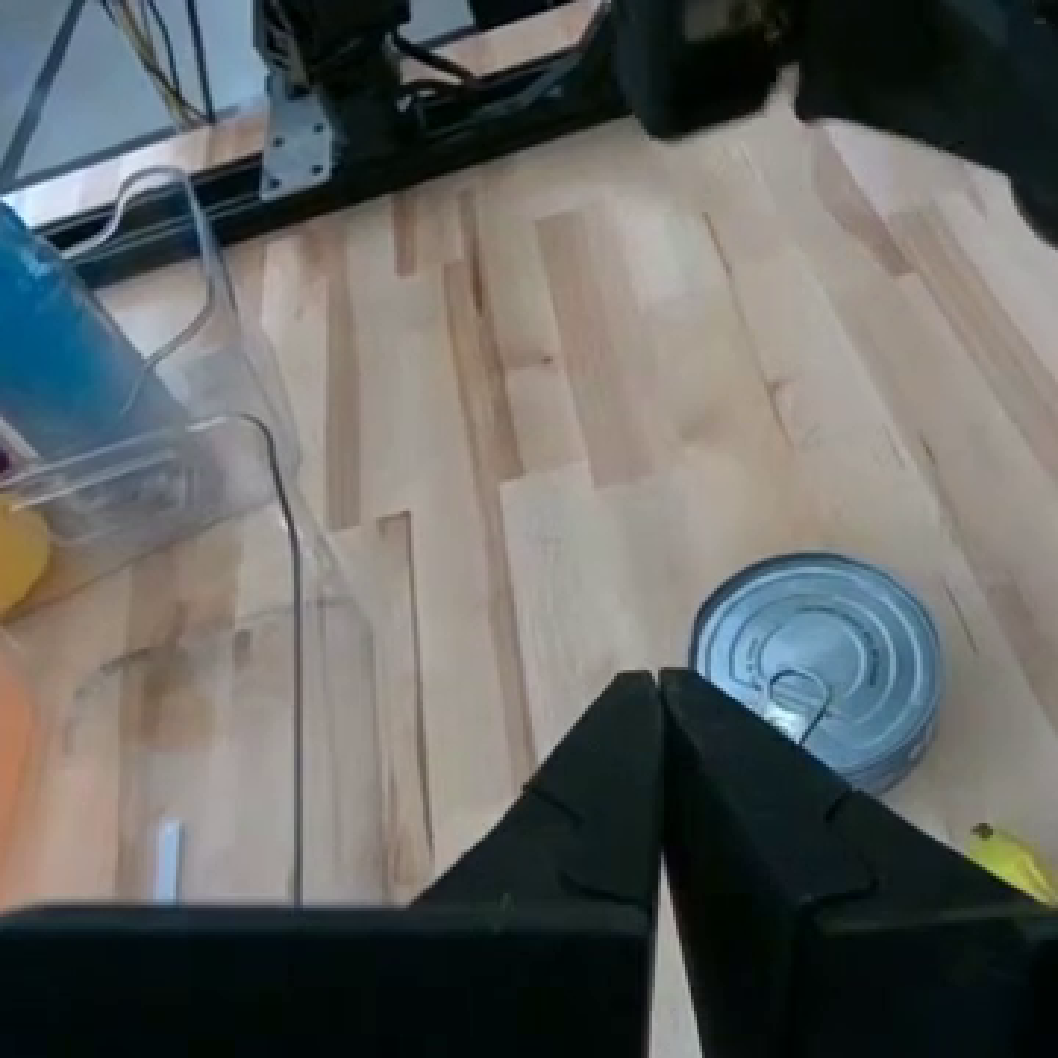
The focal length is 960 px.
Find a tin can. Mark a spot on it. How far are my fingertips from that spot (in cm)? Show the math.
Where the fingertips would meet: pixel (661, 704), depth ~ 11.0 cm
Tin can: pixel (815, 645), depth ~ 32.8 cm
Forward = object depth - fingertip depth = 32.8 - 11.0 = 21.8 cm
Right of the fingertips ~ 7.3 cm
Down from the fingertips ~ 1.8 cm
Straight-line distance = sqrt(forward**2 + right**2 + down**2) = sqrt(21.8**2 + 7.3**2 + 1.8**2) = 23.1 cm
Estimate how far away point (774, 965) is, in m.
0.066
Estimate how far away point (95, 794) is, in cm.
39.7
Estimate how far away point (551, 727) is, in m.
0.366
